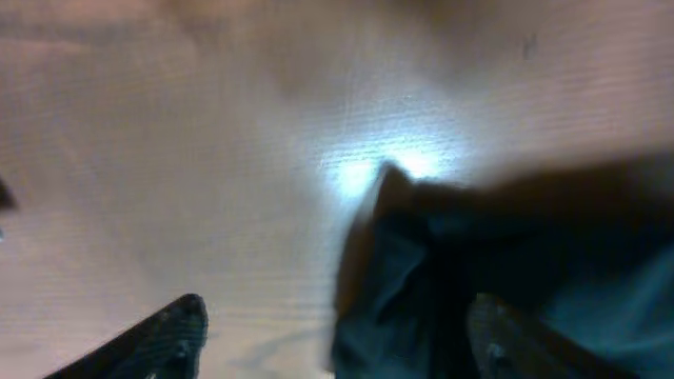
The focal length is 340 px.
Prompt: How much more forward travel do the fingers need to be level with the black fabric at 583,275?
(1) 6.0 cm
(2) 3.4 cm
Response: 1

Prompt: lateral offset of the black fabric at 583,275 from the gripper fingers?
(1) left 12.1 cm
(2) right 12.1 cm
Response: 2

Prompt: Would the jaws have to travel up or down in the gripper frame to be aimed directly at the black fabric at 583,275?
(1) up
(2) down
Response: 2

